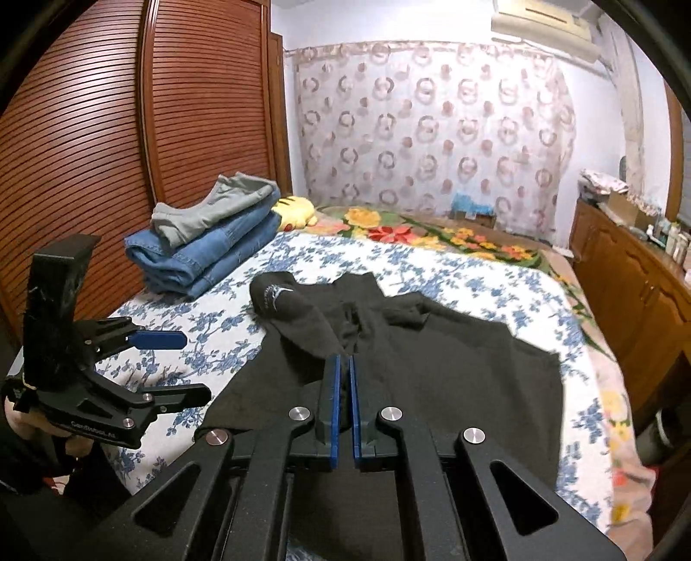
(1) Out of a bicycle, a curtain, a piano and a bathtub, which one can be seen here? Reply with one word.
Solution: Curtain
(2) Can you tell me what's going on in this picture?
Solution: A dark garment is spread out on a bed with a blue and white floral cover, next to a stack of folded clothes, with black robot grippers in the foreground.
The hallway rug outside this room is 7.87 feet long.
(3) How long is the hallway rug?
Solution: 7.87 feet
(4) So how far away from us is the grey garment @ [207, 212] in this picture? Answer in m. Digits only.
Solution: 0.365
(5) Which is the more distant of the bed @ [497, 276] and the spot @ [432, 363]?
Solution: bed
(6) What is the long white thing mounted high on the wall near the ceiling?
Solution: It is an air conditioner.
(7) From where this photo was taken, how far away is pixel [243, 166]? Answer in m. Digits only.
Solution: 1.077
